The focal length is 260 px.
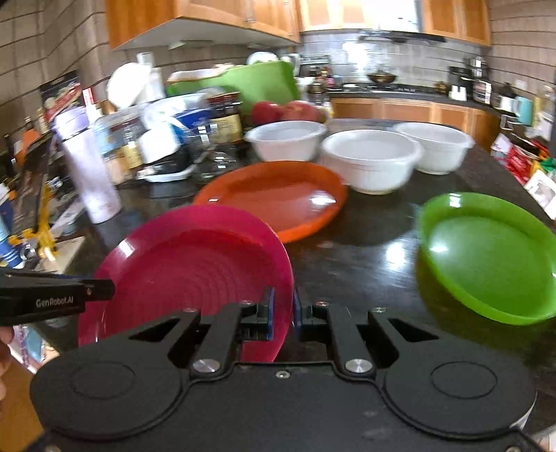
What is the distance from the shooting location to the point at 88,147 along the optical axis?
301 mm

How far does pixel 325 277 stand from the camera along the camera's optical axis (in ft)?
0.72

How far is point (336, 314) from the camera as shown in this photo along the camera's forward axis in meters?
0.09

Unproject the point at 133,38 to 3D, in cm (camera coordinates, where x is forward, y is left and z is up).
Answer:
(61.9, 54.2, 68.1)

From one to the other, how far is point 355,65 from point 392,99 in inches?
30.11

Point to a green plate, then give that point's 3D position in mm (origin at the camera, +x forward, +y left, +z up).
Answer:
(487,257), at (201, -202, -29)

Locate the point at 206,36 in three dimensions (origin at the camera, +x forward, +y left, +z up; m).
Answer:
(1.041, 0.408, 1.005)

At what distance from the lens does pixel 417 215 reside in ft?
0.90

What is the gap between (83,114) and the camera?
10.91 inches

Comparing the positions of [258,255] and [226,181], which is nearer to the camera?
[258,255]

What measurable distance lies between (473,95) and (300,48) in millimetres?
2026

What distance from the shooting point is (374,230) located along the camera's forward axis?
26.2 cm

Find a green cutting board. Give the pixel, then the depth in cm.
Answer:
[253, 83], 65.2 cm

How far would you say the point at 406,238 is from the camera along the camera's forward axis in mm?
244

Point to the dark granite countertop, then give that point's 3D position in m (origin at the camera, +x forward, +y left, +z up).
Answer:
(365, 250), at (0.239, -0.076, -0.021)

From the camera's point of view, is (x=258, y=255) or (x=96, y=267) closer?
(x=258, y=255)

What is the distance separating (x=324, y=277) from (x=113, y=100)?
0.57 metres

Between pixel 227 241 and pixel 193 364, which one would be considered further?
pixel 227 241

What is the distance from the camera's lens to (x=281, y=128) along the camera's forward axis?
45.2 centimetres

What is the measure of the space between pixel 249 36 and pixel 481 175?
160.4 cm
